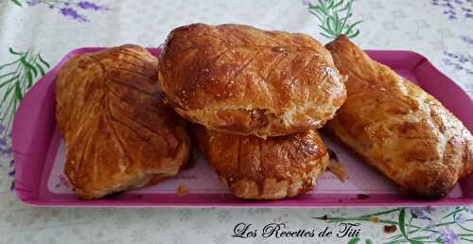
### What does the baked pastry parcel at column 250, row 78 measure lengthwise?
13.5 centimetres

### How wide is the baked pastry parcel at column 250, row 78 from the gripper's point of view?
7.7 centimetres

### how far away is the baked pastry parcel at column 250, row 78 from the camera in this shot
46.3 centimetres

